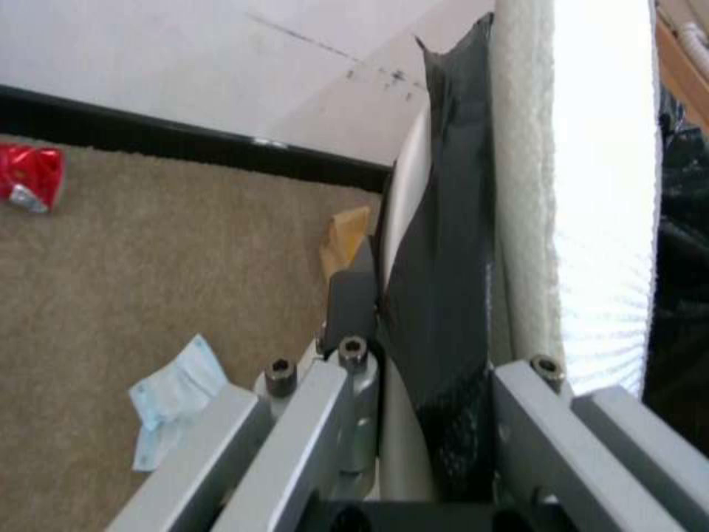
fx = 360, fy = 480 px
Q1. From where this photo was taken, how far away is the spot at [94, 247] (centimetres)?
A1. 45.6 cm

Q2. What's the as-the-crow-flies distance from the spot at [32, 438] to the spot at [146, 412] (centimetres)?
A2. 10.2 cm

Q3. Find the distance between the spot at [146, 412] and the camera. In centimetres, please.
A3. 40.1 cm

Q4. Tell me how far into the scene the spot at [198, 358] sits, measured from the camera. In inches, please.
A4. 17.4 in

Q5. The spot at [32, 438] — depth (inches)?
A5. 14.5 in

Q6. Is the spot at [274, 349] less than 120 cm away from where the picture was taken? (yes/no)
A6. Yes

